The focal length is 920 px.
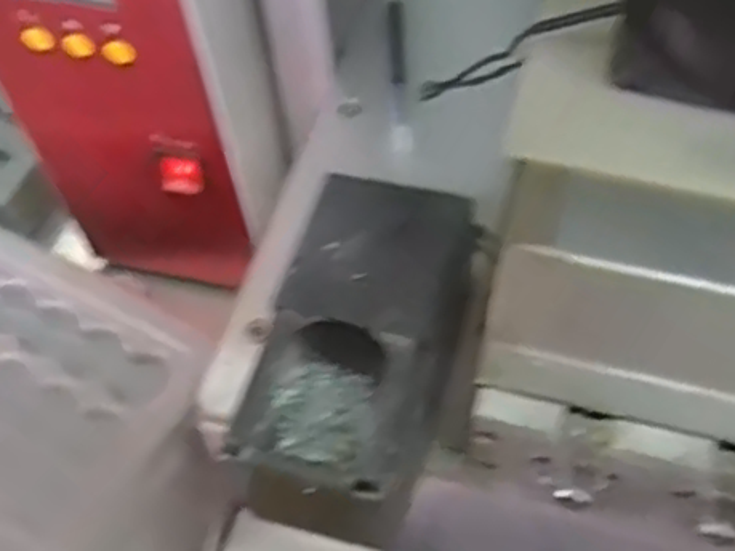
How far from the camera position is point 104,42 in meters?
0.414

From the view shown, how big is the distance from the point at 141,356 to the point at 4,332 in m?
0.078

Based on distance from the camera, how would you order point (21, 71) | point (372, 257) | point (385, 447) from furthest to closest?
point (21, 71), point (372, 257), point (385, 447)

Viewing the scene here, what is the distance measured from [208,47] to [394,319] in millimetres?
174

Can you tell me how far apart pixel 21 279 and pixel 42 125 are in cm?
8.5

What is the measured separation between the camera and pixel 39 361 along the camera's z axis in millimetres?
483

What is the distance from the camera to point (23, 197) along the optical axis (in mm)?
601

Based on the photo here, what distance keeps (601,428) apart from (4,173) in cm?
46.7

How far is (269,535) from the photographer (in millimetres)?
435

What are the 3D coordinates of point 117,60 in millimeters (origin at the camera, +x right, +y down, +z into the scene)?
(-112, -96, 416)

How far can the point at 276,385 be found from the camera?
0.316m

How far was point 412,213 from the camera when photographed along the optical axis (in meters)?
0.321

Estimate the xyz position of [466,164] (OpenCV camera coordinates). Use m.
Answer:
(0.043, -0.048, 0.399)

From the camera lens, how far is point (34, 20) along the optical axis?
1.365 ft

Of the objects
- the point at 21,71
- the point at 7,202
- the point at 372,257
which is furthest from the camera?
the point at 7,202

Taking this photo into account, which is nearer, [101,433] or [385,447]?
[385,447]

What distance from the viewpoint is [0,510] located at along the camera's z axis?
44.1cm

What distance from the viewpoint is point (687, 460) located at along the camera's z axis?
26.9cm

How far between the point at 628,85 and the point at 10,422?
1.102ft

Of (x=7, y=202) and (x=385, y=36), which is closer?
(x=385, y=36)

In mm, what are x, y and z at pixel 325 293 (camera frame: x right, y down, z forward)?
(-14, 6, 304)

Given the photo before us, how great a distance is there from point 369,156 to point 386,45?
7.1cm

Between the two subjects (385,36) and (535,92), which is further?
(385,36)
